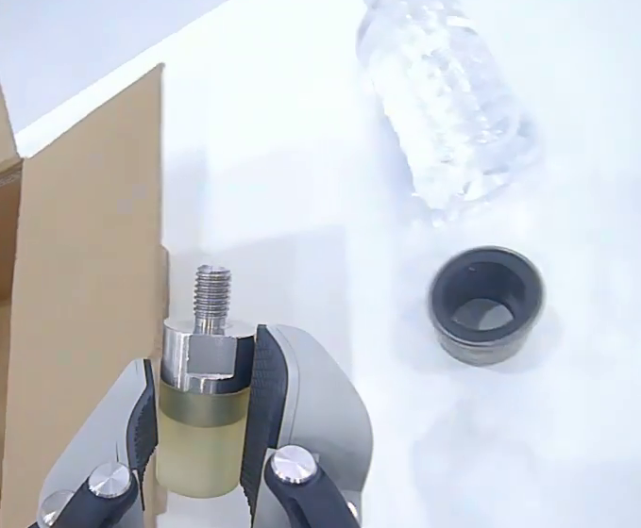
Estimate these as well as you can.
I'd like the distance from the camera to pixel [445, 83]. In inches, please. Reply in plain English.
Pixel [445, 83] sits 12.5 in from the camera.
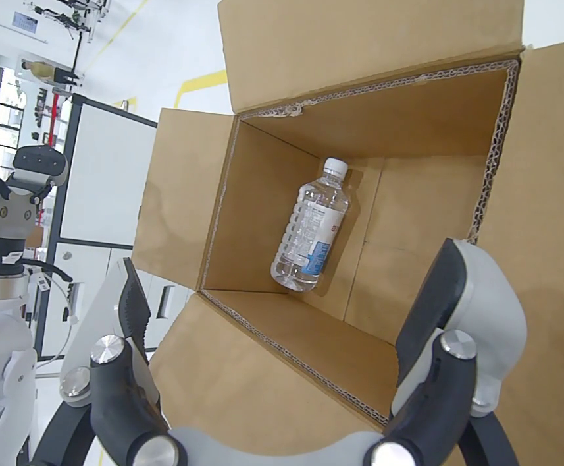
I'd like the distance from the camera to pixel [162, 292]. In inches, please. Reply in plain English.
Pixel [162, 292] sits 39.0 in from the camera.
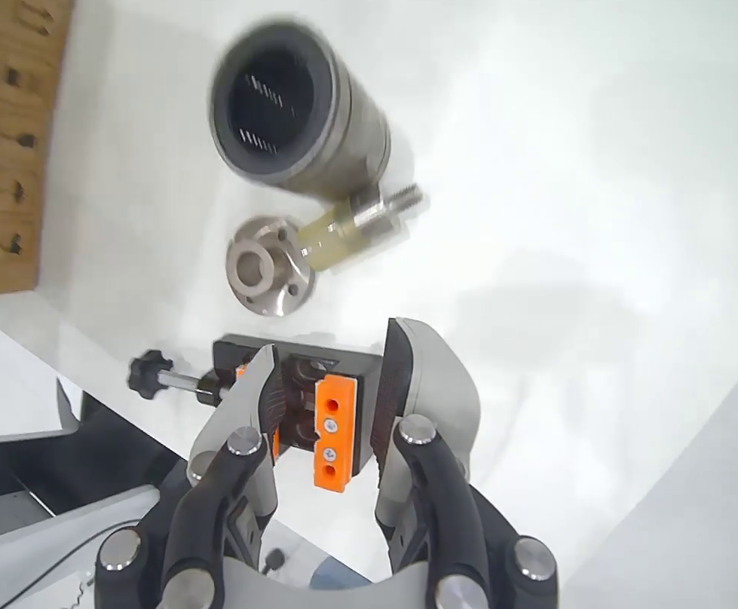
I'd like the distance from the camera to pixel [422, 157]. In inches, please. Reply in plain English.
Pixel [422, 157] sits 7.1 in from the camera.
